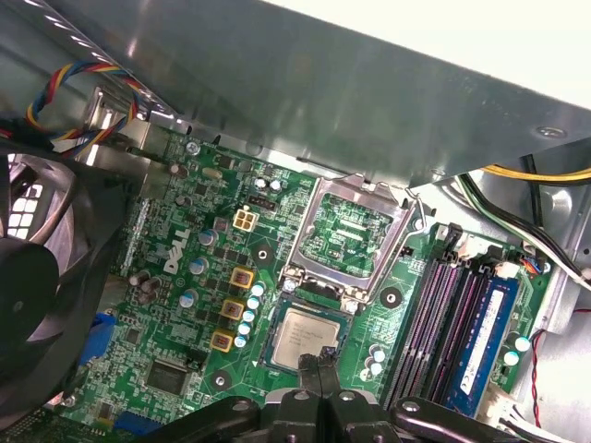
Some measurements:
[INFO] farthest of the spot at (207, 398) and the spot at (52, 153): spot at (207, 398)
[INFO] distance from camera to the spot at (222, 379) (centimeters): 21
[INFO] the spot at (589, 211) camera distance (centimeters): 21
